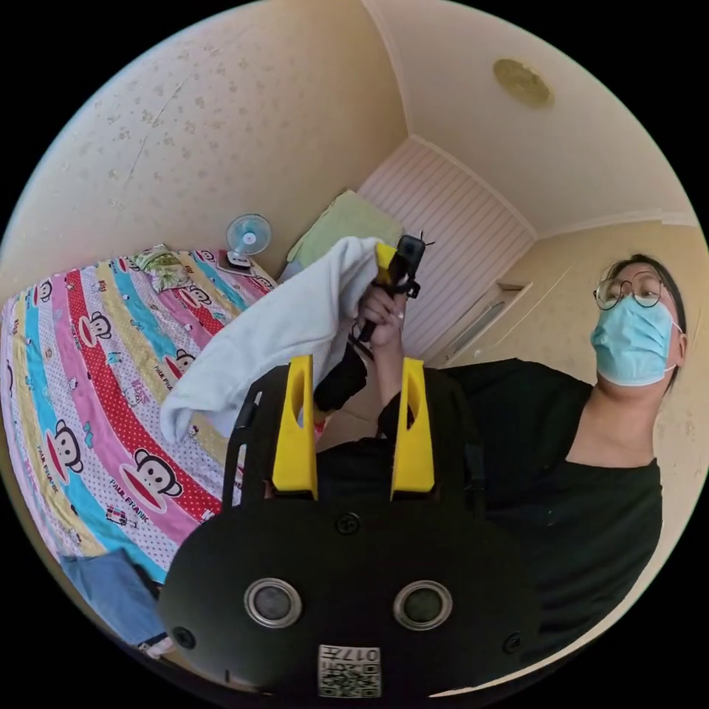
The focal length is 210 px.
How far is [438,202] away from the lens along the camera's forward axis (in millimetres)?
1873

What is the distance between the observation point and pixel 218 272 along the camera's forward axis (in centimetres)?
116.2

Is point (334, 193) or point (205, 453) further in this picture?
point (334, 193)

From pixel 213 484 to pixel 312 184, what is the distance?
227.8cm

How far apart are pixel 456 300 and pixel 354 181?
188.2 cm

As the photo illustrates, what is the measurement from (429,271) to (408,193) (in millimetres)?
1001

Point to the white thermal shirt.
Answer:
(273, 332)

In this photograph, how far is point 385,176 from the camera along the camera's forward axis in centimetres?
188.5

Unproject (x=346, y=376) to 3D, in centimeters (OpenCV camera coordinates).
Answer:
(-6.1, 6.8, 101.5)

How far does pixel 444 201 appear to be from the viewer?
1.85 m

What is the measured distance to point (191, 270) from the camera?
97.6 cm

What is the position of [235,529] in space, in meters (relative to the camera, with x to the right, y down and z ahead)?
(-0.035, 0.047, 0.041)

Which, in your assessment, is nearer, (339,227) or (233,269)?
(233,269)

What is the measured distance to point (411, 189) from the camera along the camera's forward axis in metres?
1.88

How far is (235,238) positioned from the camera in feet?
3.85

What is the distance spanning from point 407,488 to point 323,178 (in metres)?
2.34

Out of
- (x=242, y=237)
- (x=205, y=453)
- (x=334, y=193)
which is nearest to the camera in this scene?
(x=205, y=453)

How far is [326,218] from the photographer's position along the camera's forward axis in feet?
6.56
